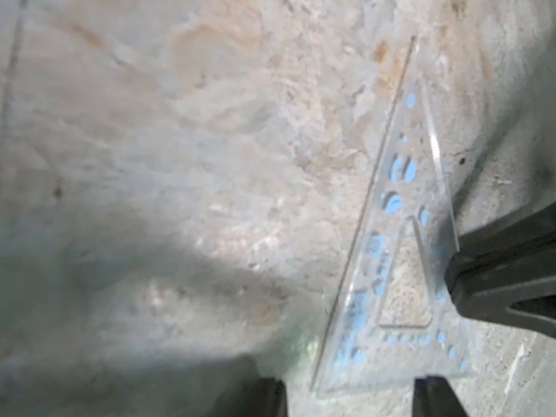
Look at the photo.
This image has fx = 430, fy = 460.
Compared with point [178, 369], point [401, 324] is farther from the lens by 4.0 cm.
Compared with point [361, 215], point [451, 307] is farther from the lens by 3.6 cm.
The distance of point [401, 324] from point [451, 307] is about 2.7 cm.
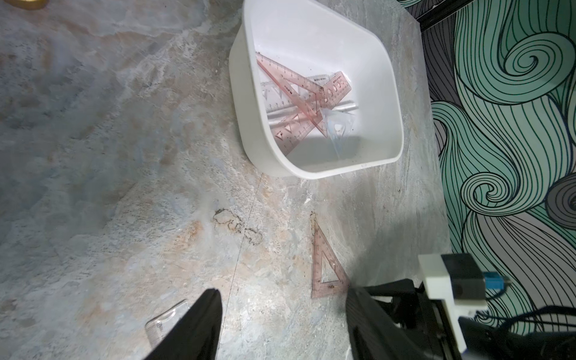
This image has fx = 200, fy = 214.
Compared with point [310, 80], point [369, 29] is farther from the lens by 12.4 cm.
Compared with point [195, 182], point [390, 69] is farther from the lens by 11.3 cm.
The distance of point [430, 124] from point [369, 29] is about 31.5 cm.
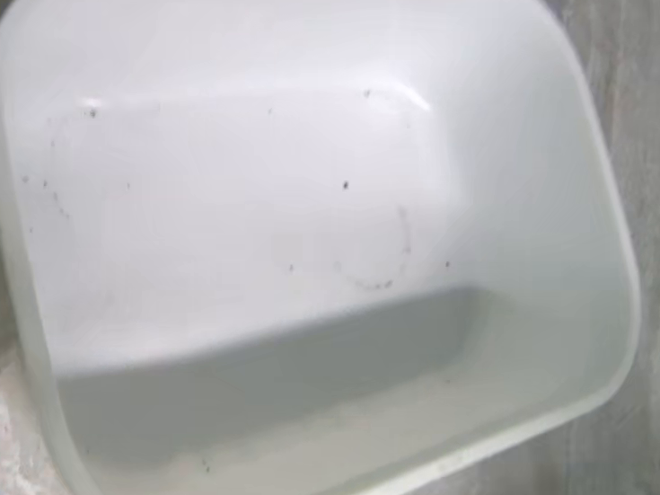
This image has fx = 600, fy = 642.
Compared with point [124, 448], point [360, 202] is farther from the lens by 9.0 cm.
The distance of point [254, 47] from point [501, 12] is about 10.0 cm.
